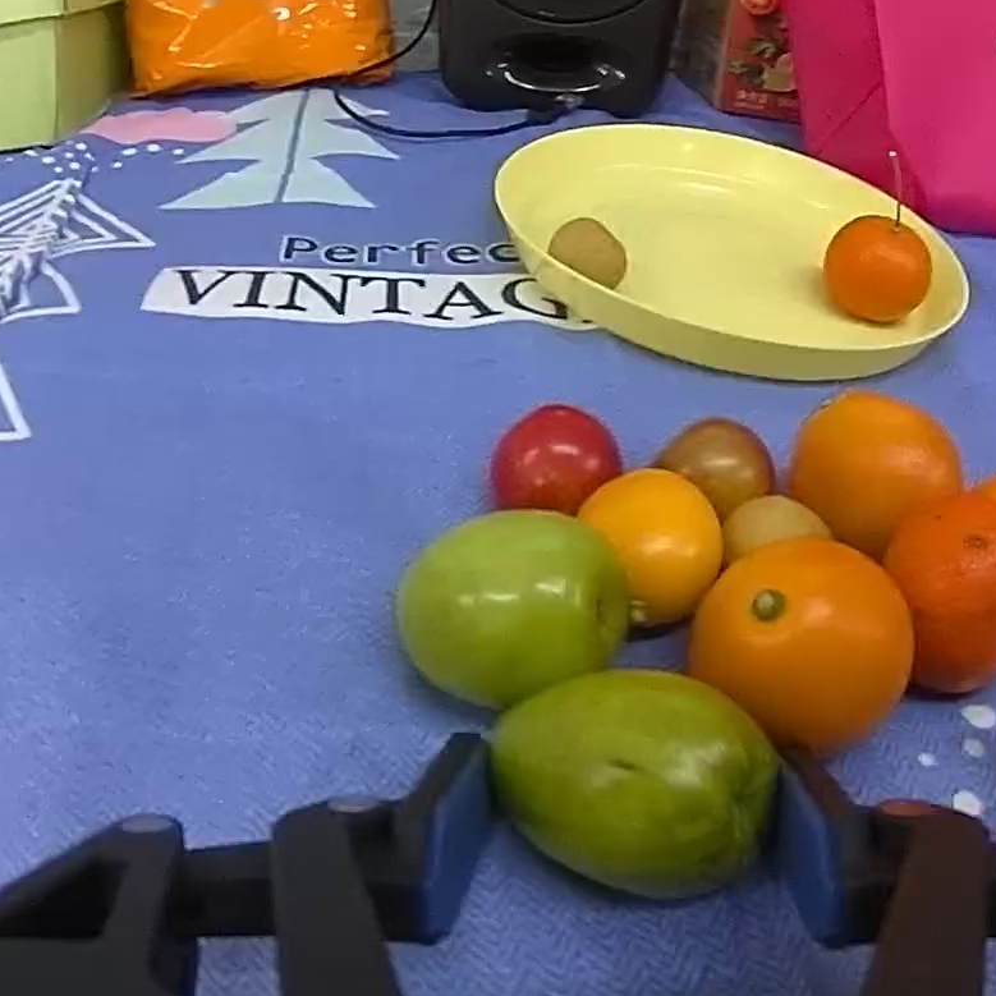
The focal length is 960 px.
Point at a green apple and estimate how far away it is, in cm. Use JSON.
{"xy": [514, 605], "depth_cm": 16.4}
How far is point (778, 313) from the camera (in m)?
0.334
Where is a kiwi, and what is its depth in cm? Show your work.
Location: (588, 249)
Endpoints: (556, 229), (626, 269)
Span in pixels = √((626 − 556)² + (269 − 229)²) = 81 px
True span ≈ 2.7 cm
Distance = focal length × true span / span in pixels = 960 × 2.7 / 81 = 32.0 cm
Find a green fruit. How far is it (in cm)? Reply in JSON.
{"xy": [636, 780], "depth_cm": 13.2}
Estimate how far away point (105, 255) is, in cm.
30.2
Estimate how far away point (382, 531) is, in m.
0.218
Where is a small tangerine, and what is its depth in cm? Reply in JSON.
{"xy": [876, 269], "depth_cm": 32.5}
